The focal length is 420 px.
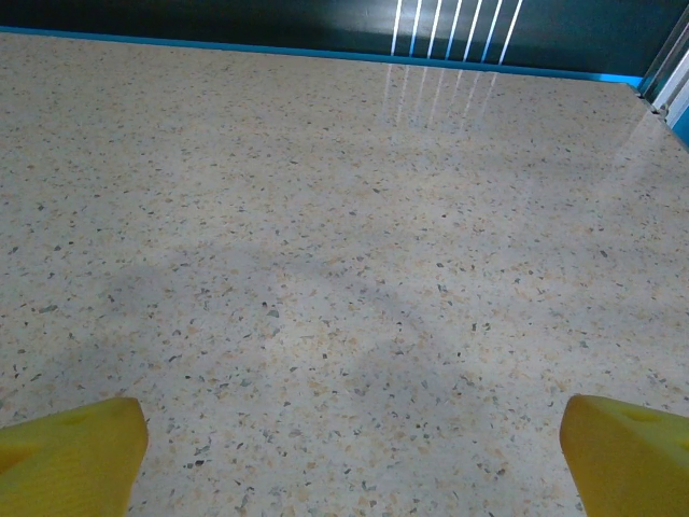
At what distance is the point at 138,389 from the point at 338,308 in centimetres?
9.2

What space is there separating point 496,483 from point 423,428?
0.03 metres

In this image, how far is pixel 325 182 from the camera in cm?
26.7

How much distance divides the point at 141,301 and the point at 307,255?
8.3 centimetres

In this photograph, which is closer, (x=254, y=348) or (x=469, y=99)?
(x=254, y=348)

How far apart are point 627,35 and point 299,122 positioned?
1.132ft

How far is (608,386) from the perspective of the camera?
18.6cm

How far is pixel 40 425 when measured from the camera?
77mm

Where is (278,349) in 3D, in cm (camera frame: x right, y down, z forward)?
(-3.0, 3.8, 18.6)

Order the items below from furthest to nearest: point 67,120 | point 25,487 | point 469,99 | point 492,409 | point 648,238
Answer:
point 469,99 → point 67,120 → point 648,238 → point 492,409 → point 25,487

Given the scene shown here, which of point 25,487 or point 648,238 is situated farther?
point 648,238

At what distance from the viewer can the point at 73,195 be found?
241mm

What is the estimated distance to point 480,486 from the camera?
155 mm

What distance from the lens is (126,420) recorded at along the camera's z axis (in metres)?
0.09

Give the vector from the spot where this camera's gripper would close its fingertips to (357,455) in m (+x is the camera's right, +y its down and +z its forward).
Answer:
(0.003, 0.038, 0.066)

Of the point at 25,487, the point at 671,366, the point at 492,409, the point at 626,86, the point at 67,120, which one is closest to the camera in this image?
the point at 25,487

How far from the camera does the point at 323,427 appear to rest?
165 mm

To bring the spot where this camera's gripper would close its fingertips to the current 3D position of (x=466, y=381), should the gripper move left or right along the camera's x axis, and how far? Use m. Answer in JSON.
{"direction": "right", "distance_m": 0.051}

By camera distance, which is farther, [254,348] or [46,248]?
[46,248]

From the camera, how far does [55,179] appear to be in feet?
0.82

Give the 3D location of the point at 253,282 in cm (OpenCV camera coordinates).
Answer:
(-4.6, 1.0, 20.9)

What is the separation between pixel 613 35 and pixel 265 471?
1.605 feet

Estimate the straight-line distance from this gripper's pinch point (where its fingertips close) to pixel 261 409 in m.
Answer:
0.09

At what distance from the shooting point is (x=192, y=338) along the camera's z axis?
186 mm

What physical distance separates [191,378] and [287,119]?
211 mm

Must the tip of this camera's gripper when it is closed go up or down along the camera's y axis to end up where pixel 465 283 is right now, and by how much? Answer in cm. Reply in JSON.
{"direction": "up", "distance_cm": 2.4}

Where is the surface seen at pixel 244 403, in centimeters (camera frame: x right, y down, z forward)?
(-4.1, 5.6, 16.9)
